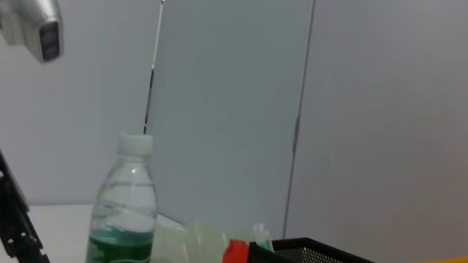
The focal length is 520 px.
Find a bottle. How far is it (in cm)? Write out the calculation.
Location: (123, 211)
Edge pixels: (93, 210), (155, 220)
Apparent size = sqrt((155 - 93)^2 + (220 - 210)^2) = 63 px
True size: about 5.7 cm
Distance from the camera = focal length * true size / apparent size = 520 * 5.7 / 63 = 47.0 cm
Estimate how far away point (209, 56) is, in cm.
89.9
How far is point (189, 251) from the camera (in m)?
0.638
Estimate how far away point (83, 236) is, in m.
0.753
